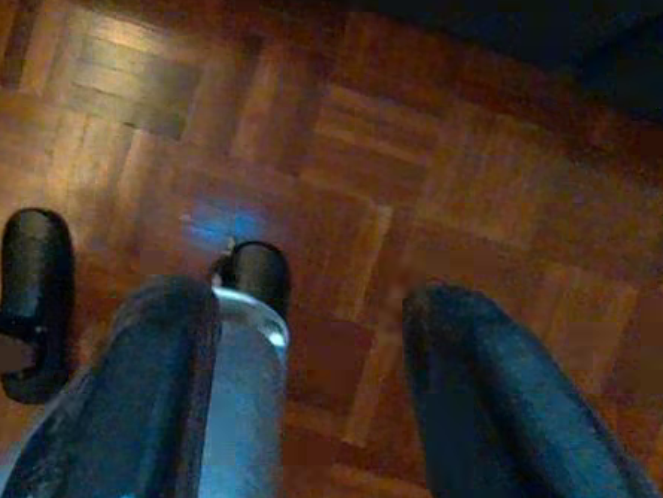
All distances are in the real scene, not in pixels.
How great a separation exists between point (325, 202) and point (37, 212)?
0.312 metres

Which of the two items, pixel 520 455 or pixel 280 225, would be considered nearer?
pixel 520 455

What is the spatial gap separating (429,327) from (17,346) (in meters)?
0.518

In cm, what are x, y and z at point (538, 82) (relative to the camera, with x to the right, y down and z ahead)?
(22.5, -18.2, 68.0)

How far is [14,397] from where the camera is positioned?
0.597m

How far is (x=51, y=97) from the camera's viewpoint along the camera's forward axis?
61.7 cm

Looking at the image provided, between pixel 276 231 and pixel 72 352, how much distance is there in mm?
266

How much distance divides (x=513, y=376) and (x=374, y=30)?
640 mm

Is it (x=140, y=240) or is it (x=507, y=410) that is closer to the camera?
(x=507, y=410)

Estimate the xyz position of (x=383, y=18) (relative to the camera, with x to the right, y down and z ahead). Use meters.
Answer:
(0.054, -0.250, 0.661)

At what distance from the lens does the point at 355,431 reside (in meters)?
0.696

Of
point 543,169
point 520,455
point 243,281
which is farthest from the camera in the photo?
point 543,169

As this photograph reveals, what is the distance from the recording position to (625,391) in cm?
73.0

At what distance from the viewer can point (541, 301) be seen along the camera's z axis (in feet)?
2.320

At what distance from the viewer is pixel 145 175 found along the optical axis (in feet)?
2.093

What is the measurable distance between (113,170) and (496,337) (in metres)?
0.622

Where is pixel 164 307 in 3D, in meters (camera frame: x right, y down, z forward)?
(-0.023, 0.008, 0.078)

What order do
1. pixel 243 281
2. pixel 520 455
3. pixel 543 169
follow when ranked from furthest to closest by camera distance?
1. pixel 543 169
2. pixel 243 281
3. pixel 520 455

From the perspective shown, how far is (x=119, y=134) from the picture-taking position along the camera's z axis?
631 mm

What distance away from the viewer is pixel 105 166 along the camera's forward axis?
0.631 metres

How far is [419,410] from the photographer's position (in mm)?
95

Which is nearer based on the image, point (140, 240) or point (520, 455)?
point (520, 455)

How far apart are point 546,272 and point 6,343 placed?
570 mm
